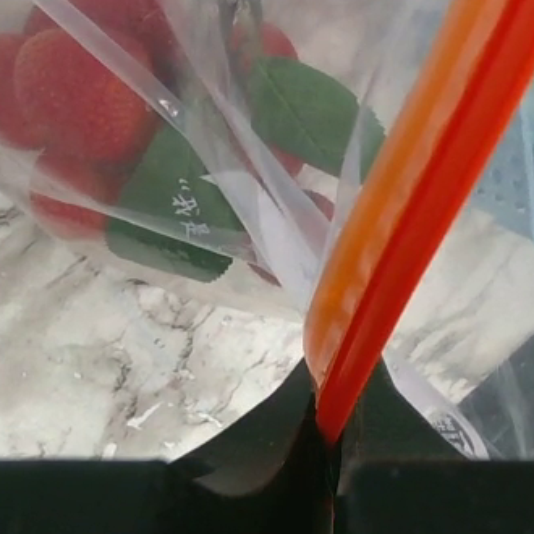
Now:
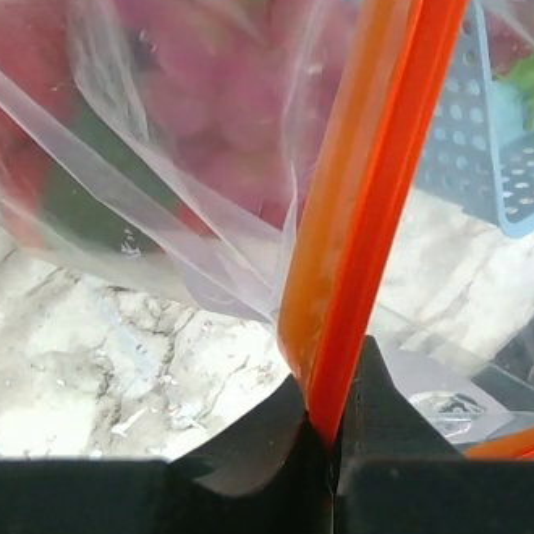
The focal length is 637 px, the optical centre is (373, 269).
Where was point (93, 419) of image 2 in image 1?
[108, 413]
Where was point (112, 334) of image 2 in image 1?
[131, 327]
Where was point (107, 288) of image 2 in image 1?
[127, 282]
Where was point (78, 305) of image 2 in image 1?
[97, 297]
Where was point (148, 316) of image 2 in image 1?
[167, 310]
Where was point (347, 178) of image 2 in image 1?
moved
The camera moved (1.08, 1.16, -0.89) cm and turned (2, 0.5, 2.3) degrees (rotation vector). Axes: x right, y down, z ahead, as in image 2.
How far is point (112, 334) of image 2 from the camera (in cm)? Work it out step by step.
Match in image 1: (131, 327)
Lens distortion: small
With the camera's turn undone = (131, 327) rotated by (-2, -0.5, -2.3) degrees = (127, 360)
Parallax in y = 360 − 334 = 26 px
Pixels from centre = 360 − 269 = 91 px
Depth = (focal length × move down − pixels from centre × move ahead) ÷ parallax = (637 × 1.16 − 91 × (-0.89)) ÷ 26 = (738.92 − (-80.99)) ÷ 26 = 819.91 ÷ 26 = 31.5 cm
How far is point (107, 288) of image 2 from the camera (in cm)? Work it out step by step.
Match in image 1: (127, 282)
Lens distortion: small
With the camera's turn undone = (127, 282) rotated by (-2, -0.5, -2.3) degrees = (121, 314)
Parallax in y = 314 − 288 = 26 px
Pixels from centre = 314 − 269 = 45 px
Depth = (focal length × move down − pixels from centre × move ahead) ÷ parallax = (637 × 1.16 − 45 × (-0.89)) ÷ 26 = (738.92 − (-40.05)) ÷ 26 = 778.97 ÷ 26 = 30.0 cm
